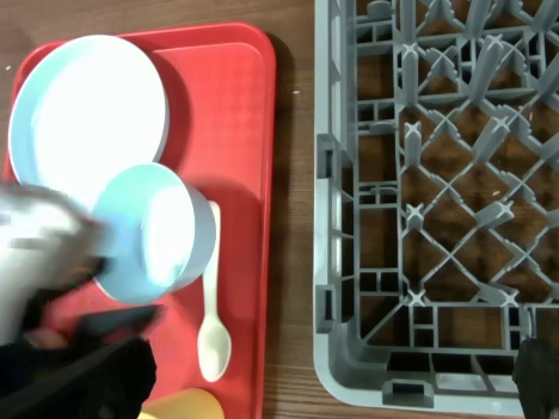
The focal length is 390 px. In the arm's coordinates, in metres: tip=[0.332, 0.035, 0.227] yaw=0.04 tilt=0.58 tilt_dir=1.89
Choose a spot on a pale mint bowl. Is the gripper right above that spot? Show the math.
Pale mint bowl: at (151, 233)
Where the gripper would land: (381, 291)
Error right in the image ≈ -0.220 m
Error up in the image ≈ 0.049 m
Image right, in the arm's axes = (cos(yaw), sin(yaw)) = (cos(0.04), sin(0.04)) = (0.999, 0.040)
Image up, in the arm's axes = (-sin(yaw), cos(yaw)) = (-0.040, 0.999)
Move = error right * image right + error up * image up = -0.220 * (0.999, 0.040) + 0.049 * (-0.040, 0.999) = (-0.222, 0.040) m
Target = tip + move = (0.332, 0.035) + (-0.222, 0.040) = (0.110, 0.075) m
Length of the move = sqrt((-0.222)^2 + 0.040^2) = 0.226 m
Lined up (within 0.02 m)? 0.226 >= 0.02, so no
